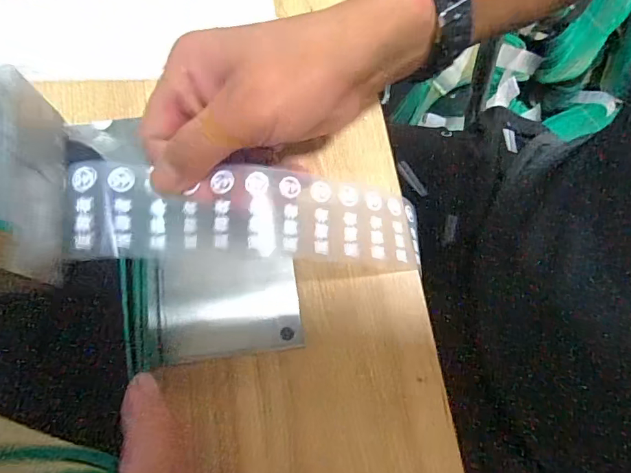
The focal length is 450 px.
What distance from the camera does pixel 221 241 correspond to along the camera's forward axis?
0.207m

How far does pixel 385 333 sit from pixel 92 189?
15.9cm

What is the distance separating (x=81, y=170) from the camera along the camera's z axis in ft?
0.661

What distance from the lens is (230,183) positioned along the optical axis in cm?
21.2

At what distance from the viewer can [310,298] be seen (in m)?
0.242

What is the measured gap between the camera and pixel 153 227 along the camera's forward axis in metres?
0.213

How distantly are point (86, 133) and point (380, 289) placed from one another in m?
0.196

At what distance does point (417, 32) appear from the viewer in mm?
222

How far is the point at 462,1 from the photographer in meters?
0.225

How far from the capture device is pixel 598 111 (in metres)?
1.037

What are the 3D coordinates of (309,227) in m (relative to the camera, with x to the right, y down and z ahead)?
(-0.003, -0.004, 0.219)

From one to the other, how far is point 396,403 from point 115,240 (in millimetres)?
156

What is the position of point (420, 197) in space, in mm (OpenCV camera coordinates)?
(110, -41, 471)

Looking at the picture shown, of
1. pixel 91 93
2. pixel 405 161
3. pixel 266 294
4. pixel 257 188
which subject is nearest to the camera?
pixel 257 188

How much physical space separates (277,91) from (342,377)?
5.60 inches

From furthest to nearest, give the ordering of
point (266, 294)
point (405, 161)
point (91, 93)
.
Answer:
point (405, 161) → point (91, 93) → point (266, 294)

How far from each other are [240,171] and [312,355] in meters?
0.101

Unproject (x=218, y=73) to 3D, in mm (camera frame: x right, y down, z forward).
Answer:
(-42, -71, 197)

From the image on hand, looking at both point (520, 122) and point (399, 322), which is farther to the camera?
point (520, 122)

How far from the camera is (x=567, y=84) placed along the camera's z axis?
104.9 cm

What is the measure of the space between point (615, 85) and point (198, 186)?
44.60 inches

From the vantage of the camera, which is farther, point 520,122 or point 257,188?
point 520,122

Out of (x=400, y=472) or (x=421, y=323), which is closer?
(x=400, y=472)
